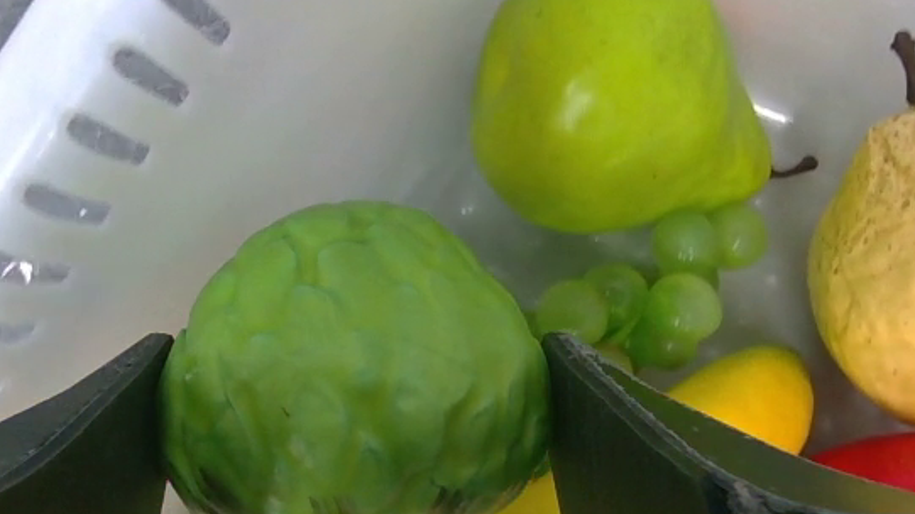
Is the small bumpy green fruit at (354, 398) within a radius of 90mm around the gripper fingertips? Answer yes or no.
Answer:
Yes.
